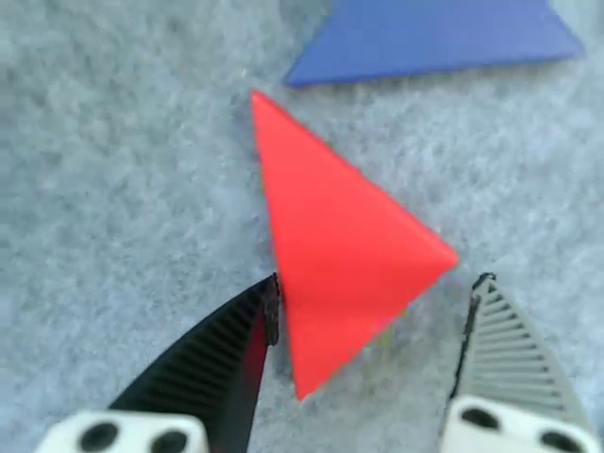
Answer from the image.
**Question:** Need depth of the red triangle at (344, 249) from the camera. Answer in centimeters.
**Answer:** 11.1

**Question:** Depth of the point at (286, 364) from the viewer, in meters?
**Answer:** 0.141

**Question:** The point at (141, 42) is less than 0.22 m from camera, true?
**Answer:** Yes.

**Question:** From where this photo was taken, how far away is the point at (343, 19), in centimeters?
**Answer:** 8.8

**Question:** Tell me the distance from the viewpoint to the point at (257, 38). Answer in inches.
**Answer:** 3.9

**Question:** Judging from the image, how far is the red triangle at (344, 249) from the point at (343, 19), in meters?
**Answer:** 0.054

